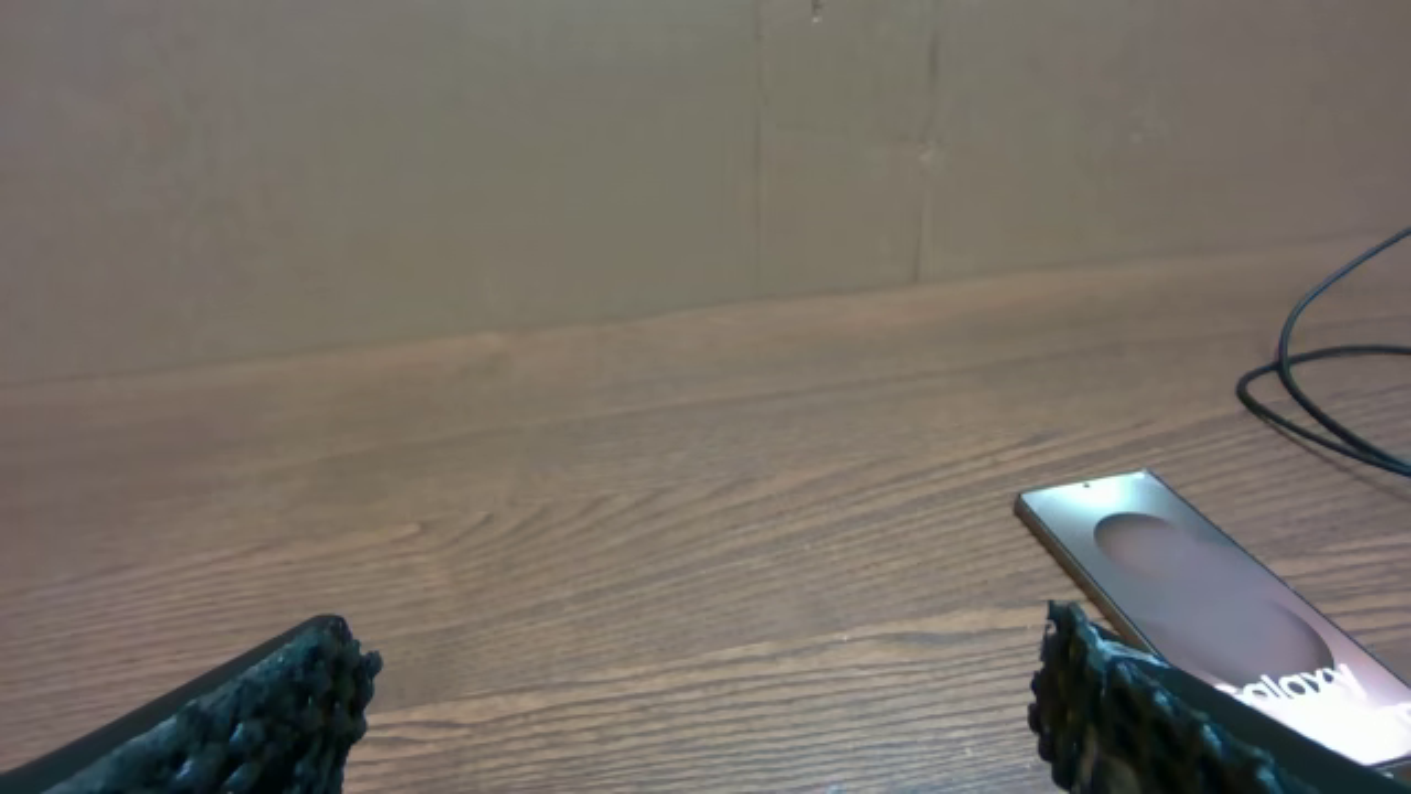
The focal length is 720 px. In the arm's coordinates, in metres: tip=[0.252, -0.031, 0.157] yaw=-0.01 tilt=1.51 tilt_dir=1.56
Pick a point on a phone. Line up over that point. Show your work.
Phone: at (1198, 605)
Spot straight below the gripper: below the picture
Gap right in the picture ≈ 0.208 m
Gap up in the picture ≈ 0.156 m
Picture right, in the arm's axes = (cos(yaw), sin(yaw)) = (cos(-0.01), sin(-0.01)) = (1.000, -0.010)
Picture up, in the arm's axes = (-sin(yaw), cos(yaw)) = (0.010, 1.000)
Move = gap right × picture right + gap up × picture up = 0.208 × (1.000, -0.010) + 0.156 × (0.010, 1.000) = (0.210, 0.154) m
Target = tip + move = (0.252, -0.031) + (0.210, 0.154) = (0.462, 0.123) m
Distance to move = √(0.210² + 0.154²) = 0.260 m
Lined up before the move (within 0.02 m)? 0.260 ≥ 0.02, so no
